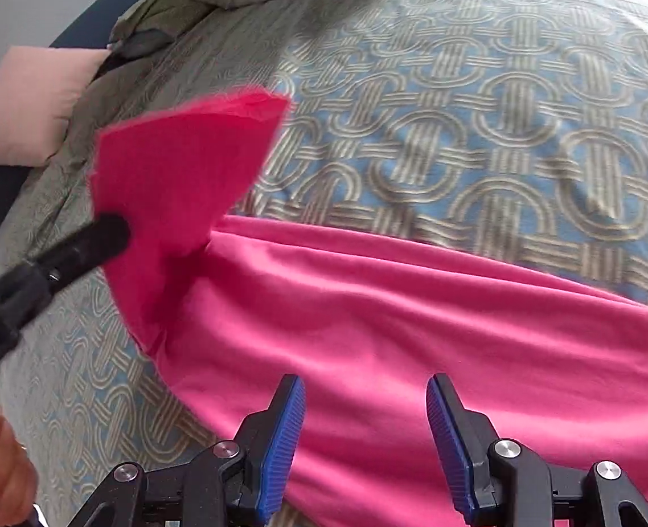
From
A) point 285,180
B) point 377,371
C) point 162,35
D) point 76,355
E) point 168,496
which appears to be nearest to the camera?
point 168,496

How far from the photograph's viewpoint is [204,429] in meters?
0.211

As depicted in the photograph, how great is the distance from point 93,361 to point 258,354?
0.825 feet

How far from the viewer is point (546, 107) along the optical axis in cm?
19.7

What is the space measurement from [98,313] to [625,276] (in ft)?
1.567

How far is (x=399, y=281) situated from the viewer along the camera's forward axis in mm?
187

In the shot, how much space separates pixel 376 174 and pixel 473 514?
8.50 inches

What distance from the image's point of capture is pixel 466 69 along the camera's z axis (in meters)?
0.248

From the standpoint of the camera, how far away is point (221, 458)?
0.074 m

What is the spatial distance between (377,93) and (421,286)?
0.628ft

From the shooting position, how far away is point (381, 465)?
145 mm

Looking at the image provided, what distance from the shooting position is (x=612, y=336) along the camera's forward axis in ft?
0.394

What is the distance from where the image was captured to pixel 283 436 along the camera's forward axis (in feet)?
0.293

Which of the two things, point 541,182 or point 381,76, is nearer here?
point 541,182

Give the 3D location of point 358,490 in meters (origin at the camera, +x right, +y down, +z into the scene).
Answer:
(0.014, 0.107, 0.142)

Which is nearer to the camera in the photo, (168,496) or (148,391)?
(168,496)

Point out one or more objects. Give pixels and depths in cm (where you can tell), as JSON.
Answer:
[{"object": "pink pillow", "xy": [34, 103]}, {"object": "pants", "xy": [478, 348], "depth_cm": 15.1}]

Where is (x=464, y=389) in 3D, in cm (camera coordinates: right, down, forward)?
(6.3, 5.8, 14.4)
